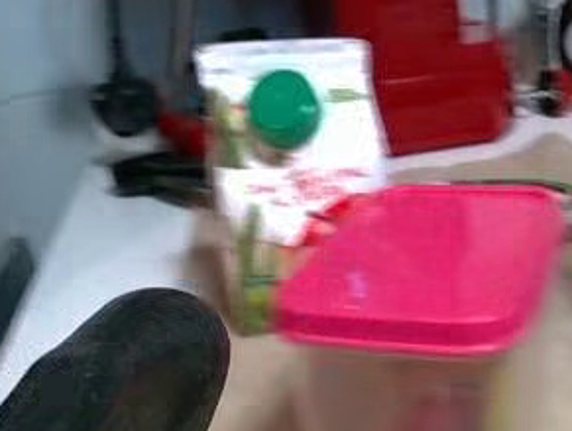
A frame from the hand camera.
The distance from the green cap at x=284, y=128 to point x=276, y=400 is 97 mm.
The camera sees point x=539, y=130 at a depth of 576 mm.
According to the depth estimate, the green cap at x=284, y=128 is 295 mm from the camera.
